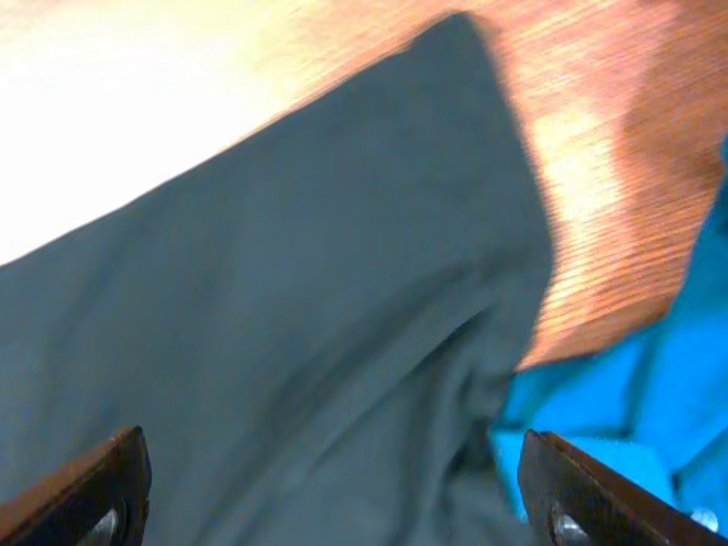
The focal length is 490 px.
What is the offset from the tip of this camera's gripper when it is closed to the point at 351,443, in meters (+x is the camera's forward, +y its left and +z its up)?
(0.195, 0.004, -0.066)

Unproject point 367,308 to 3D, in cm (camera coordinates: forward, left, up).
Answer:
(27.1, -0.2, -1.9)

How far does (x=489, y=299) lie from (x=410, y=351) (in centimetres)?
5.1

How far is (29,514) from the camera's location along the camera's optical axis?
2.31 inches

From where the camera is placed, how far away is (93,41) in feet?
0.907

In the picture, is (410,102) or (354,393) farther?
(354,393)

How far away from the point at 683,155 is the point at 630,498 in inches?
7.88

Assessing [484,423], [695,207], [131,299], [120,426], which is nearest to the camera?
[695,207]

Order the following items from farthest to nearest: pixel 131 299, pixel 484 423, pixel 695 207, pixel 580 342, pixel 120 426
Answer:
pixel 120 426 > pixel 131 299 > pixel 484 423 > pixel 580 342 > pixel 695 207

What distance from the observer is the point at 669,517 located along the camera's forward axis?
0.063 meters

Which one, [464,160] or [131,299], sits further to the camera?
[131,299]

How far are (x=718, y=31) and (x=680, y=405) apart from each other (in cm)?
15.5

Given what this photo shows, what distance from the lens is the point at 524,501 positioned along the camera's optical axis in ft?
0.317

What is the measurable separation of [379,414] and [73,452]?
9.43 inches

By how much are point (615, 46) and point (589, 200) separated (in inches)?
2.63

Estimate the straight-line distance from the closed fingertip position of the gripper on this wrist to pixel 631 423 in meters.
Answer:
0.176

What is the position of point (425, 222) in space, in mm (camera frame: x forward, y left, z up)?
(253, -31, 26)

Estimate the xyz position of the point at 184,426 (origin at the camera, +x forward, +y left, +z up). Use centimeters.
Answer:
(32.0, 11.9, -10.2)

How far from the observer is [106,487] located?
7.5 cm

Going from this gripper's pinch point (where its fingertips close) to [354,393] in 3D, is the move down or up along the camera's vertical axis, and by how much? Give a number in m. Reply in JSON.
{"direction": "down", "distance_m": 0.035}

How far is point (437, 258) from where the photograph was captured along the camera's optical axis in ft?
0.838

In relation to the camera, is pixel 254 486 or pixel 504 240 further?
pixel 254 486

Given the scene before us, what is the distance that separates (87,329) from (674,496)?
13.58 inches

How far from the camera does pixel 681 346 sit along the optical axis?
201 millimetres

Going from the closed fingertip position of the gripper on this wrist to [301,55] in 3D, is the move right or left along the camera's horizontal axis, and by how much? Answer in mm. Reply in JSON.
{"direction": "left", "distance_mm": 29}

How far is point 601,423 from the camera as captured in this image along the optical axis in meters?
0.225

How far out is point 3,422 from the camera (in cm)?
36.5
